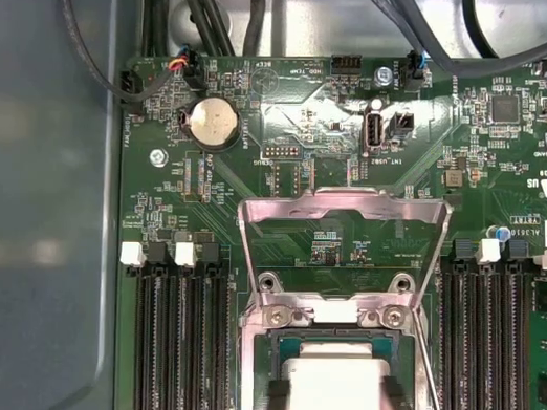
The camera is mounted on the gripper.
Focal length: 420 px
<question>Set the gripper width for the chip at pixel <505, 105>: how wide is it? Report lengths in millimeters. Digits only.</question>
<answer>12</answer>
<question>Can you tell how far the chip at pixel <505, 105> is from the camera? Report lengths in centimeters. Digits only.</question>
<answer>17.5</answer>
